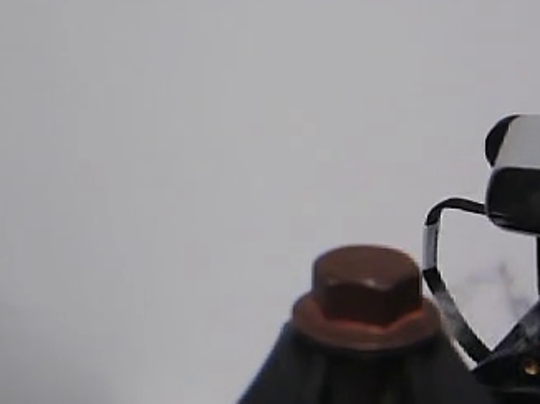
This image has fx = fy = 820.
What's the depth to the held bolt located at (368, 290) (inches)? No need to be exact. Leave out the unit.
4

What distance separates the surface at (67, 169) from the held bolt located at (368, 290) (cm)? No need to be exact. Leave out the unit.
62

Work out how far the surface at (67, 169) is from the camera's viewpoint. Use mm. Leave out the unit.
696

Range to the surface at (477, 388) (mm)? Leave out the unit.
94

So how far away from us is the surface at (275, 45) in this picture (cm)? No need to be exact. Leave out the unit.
59

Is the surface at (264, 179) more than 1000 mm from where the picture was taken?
No

